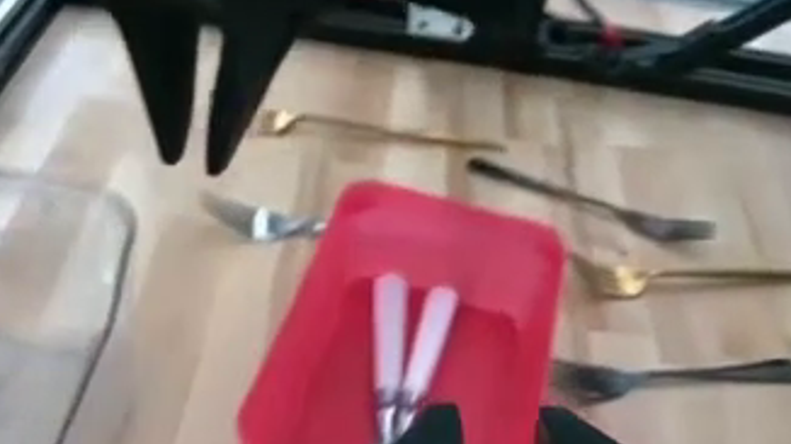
Question: Turn the image a quarter turn counterclockwise. Which of the shiny silver fork at (258,222) or the handle at (775,370) would then be further left?
Answer: the shiny silver fork

Question: Suppose the image is mirrored so that its left and right trade places. Is the shiny silver fork at (258,222) then on the right or left side?
Answer: right

Question: From the camera's view, to catch the shiny silver fork at (258,222) before it topples sideways into the handle at (775,370), put the support on its right or left side?
Answer: right

